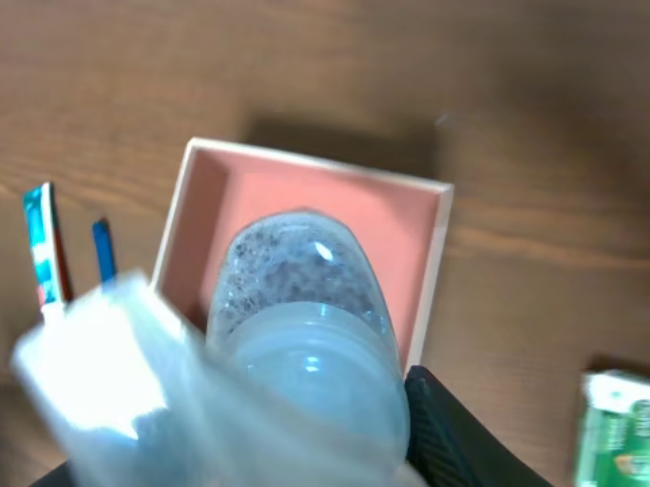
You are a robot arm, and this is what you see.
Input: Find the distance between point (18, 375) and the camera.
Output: 41.7 centimeters.
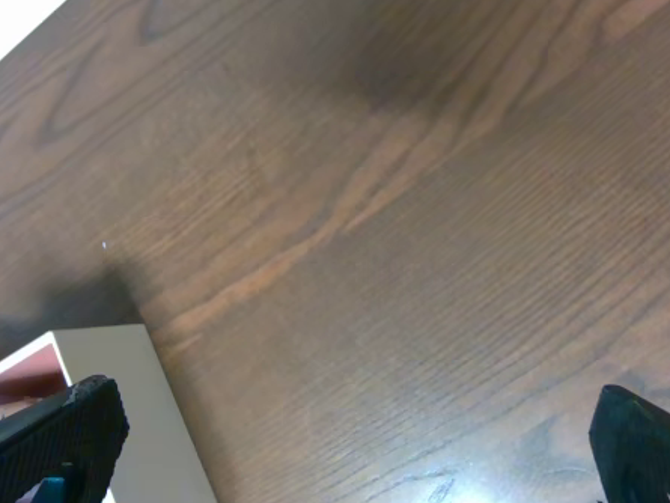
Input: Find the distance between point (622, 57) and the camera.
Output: 31.9 centimeters.
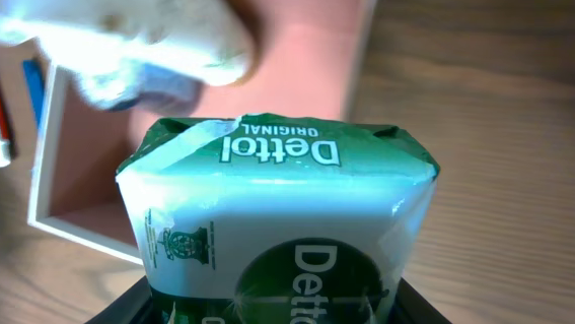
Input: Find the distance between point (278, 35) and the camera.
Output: 27.5 centimeters.
